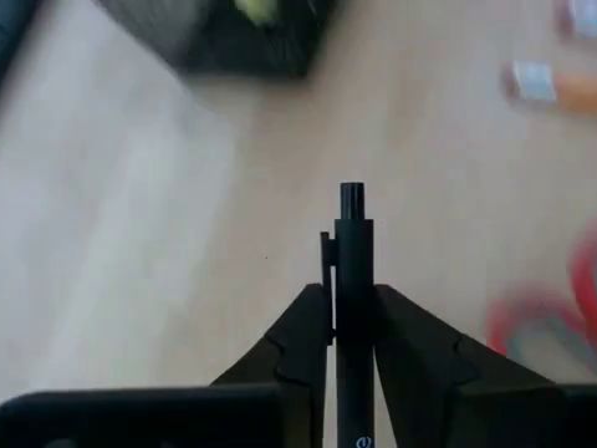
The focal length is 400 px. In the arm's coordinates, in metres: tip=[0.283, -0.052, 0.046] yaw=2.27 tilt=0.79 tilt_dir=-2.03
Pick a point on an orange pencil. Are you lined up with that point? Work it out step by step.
Orange pencil: at (578, 93)
Spot straight below the gripper: (347, 299)
Offset right in the image ~ 0.082 m
Offset up in the image ~ 0.087 m
Image right, in the arm's axes = (cos(yaw), sin(yaw)) = (cos(2.27), sin(2.27)) = (-0.644, 0.765)
Image up, in the arm's axes = (-sin(yaw), cos(yaw)) = (-0.765, -0.644)
Move = offset right * image right + offset up * image up = 0.082 * (-0.644, 0.765) + 0.087 * (-0.765, -0.644) = (-0.119, 0.007) m
Target = tip + move = (0.283, -0.052) + (-0.119, 0.007) = (0.164, -0.045) m
Length of the move = sqrt((-0.119)**2 + 0.007**2) = 0.119 m
Lined up (within 0.02 m)? 0.119 >= 0.02, so no
